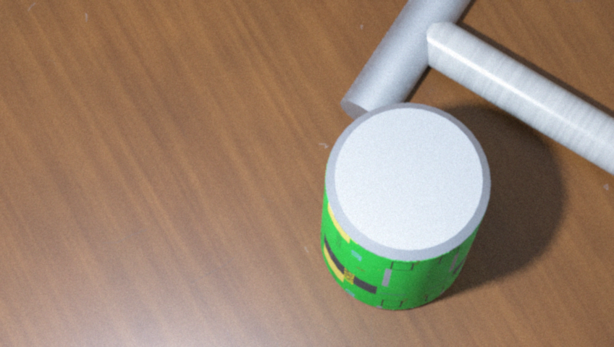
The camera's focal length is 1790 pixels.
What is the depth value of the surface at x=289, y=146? 91.5 cm
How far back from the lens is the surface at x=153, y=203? 90.5 cm
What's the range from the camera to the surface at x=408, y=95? 91.0 cm
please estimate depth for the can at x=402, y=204 79.3 cm
